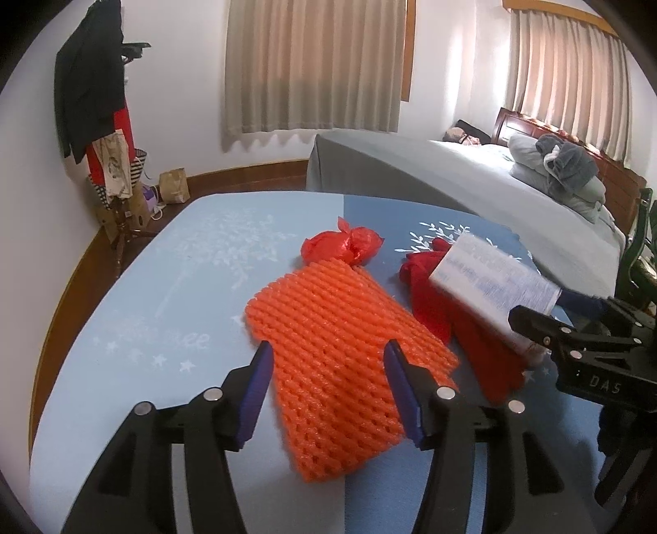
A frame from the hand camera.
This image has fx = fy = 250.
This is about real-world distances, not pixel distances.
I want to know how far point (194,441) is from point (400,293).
roughly 216 millimeters
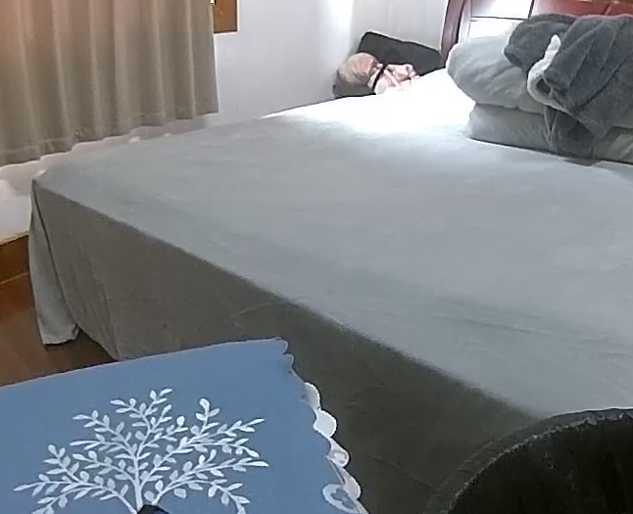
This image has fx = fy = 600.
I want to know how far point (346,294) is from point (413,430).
roughly 209 millimeters
